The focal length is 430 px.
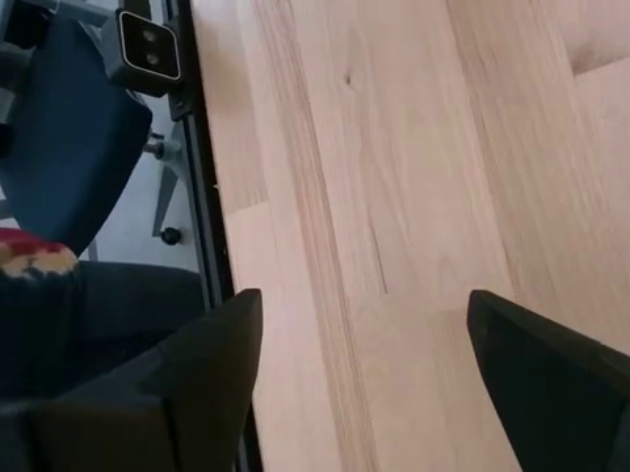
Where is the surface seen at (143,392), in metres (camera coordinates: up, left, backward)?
(-0.021, 0.023, -0.058)

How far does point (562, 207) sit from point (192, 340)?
0.578 feet

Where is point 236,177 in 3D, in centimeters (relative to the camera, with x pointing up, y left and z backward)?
(4.2, 5.5, -30.8)

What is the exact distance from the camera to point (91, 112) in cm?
92.9

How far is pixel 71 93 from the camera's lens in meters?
0.972

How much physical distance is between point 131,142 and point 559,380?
101.7cm

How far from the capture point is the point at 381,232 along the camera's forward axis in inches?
9.46

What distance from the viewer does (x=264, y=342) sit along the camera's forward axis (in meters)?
0.292

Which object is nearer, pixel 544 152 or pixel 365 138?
pixel 544 152

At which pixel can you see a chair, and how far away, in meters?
[61,118], 0.999 meters

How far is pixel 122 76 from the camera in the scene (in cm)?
29.8

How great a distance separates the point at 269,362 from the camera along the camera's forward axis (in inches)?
11.40

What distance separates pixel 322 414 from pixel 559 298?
154 mm

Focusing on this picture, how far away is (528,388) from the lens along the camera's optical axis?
0.080m

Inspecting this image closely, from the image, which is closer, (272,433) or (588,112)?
(588,112)

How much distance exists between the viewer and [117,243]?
1610 millimetres

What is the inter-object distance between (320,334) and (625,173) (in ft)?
0.586

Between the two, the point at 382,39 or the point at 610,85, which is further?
the point at 382,39
